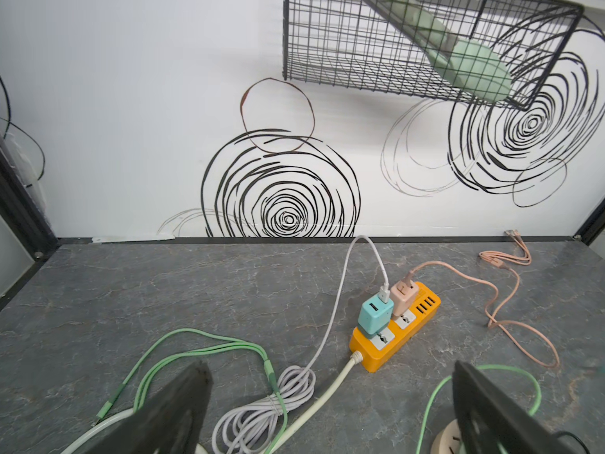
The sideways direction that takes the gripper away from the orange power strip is left.
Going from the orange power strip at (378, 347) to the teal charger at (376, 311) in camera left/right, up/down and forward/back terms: 1 cm to the left, 5 cm up and 1 cm back.
